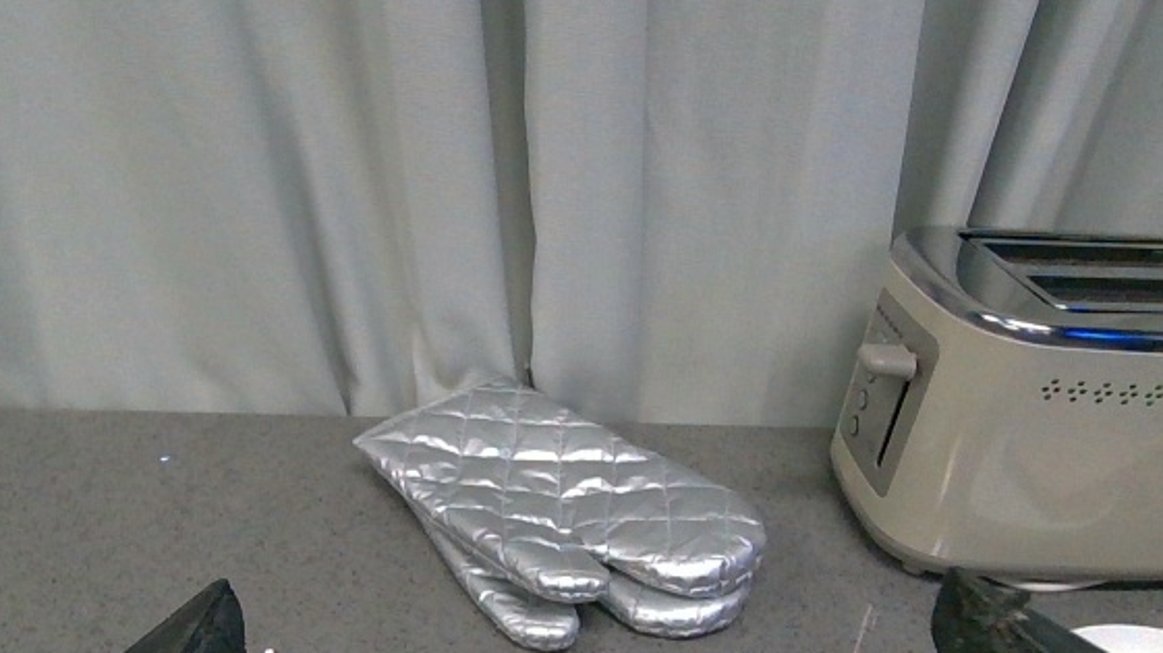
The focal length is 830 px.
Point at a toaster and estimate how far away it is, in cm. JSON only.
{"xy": [996, 450], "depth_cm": 46.5}
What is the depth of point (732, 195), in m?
0.589
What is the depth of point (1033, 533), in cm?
49.4
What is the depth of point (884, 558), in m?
0.552
